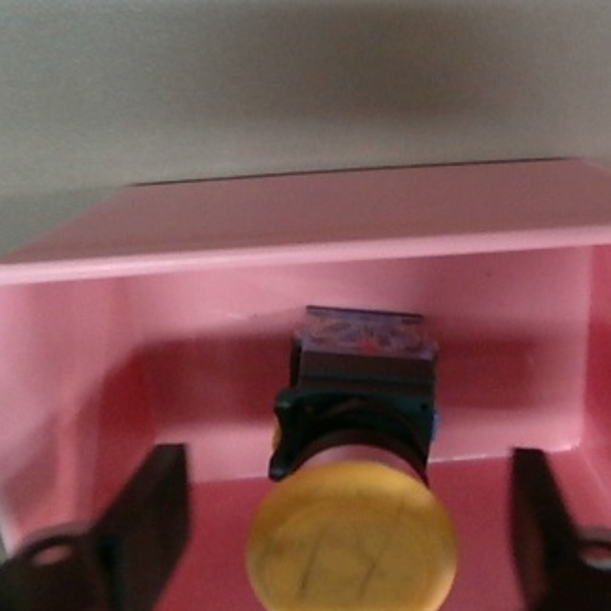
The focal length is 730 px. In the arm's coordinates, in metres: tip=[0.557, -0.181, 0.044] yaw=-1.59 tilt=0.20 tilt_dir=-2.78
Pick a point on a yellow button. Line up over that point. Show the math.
Yellow button: at (349, 542)
Going straight down, the gripper lands at: (354, 479)
Error right in the picture ≈ -0.001 m
Error up in the picture ≈ 0.012 m (measured in the arm's xy plane; from this camera angle, the point appears below the landing spot)
Picture right, in the arm's axes = (cos(yaw), sin(yaw)) = (cos(-1.59), sin(-1.59)) = (-0.019, -1.000)
Picture up, in the arm's axes = (-sin(yaw), cos(yaw)) = (1.000, -0.019)
Move = error right · picture right + error up · picture up = -0.001 · (-0.019, -1.000) + 0.012 · (1.000, -0.019) = (0.012, 0.001) m
New position = tip + move = (0.557, -0.181) + (0.012, 0.001) = (0.569, -0.180) m
Length of the move = √(0.012² + 0.001²) = 0.012 m
Lined up before moving (within 0.02 m)? 0.012 < 0.02, so yes
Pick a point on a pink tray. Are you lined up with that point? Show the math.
Pink tray: at (589, 304)
Going straight down, the gripper lands at: (354, 479)
Error right in the picture ≈ 0.069 m
Error up in the picture ≈ 0.018 m
Picture right, in the arm's axes = (cos(yaw), sin(yaw)) = (cos(-1.59), sin(-1.59)) = (-0.019, -1.000)
Picture up, in the arm's axes = (-sin(yaw), cos(yaw)) = (1.000, -0.019)
Move = error right · picture right + error up · picture up = 0.069 · (-0.019, -1.000) + 0.018 · (1.000, -0.019) = (0.017, -0.069) m
New position = tip + move = (0.557, -0.181) + (0.017, -0.069) = (0.574, -0.250) m
Length of the move = √(0.017² + (-0.069)²) = 0.071 m
Lined up (within 0.02 m)? 0.071 ≥ 0.02, so no
